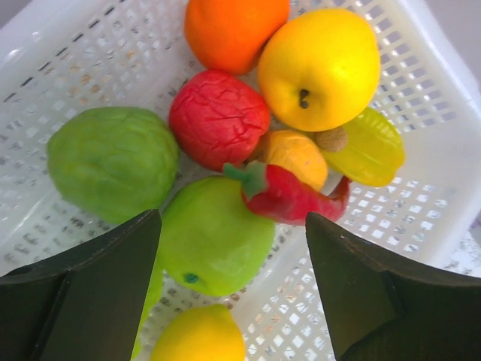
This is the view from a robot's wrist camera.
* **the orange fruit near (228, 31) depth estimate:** 17.5 centimeters.
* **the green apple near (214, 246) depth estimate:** 17.4 centimeters.
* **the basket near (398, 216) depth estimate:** 23.4 centimeters.
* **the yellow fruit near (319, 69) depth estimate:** 16.6 centimeters.
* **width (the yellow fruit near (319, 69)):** 7.4 centimeters.
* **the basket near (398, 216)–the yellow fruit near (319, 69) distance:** 14.0 centimeters.
